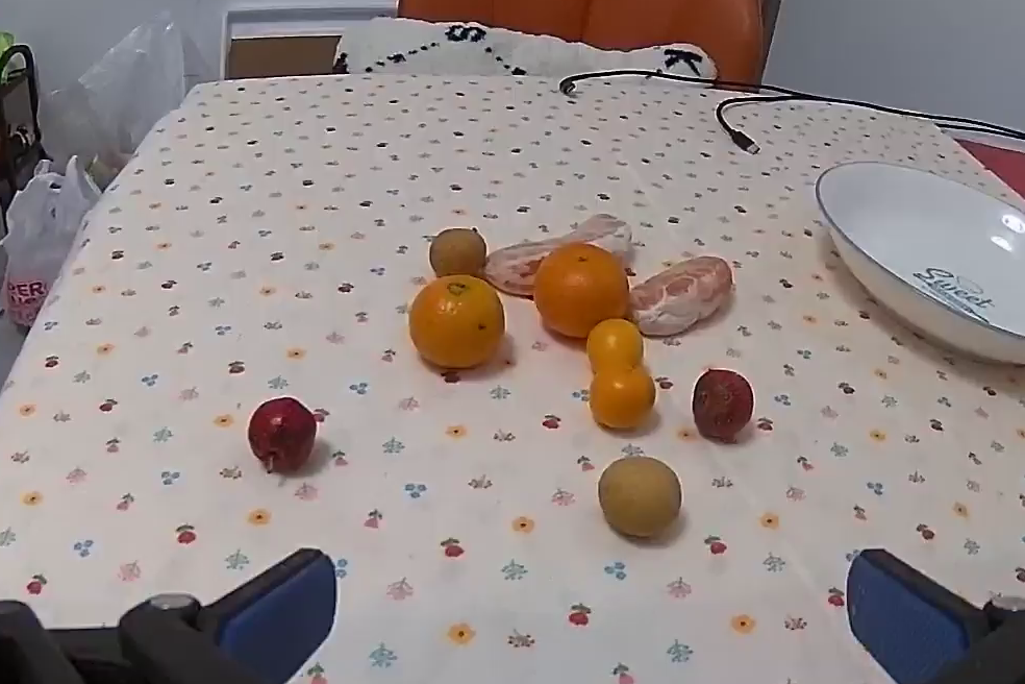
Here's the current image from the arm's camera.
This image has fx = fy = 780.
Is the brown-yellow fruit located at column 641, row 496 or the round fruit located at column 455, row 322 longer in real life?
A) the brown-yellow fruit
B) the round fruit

B

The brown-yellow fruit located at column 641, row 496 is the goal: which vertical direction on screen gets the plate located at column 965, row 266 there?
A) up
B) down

B

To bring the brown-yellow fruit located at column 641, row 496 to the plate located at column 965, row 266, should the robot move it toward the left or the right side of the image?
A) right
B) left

A

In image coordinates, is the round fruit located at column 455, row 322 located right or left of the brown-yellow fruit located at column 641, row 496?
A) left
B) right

A

